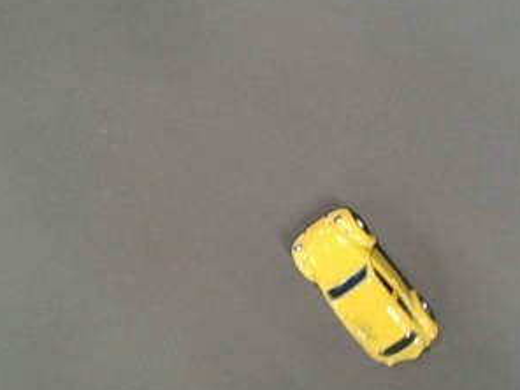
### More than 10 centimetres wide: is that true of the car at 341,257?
No.

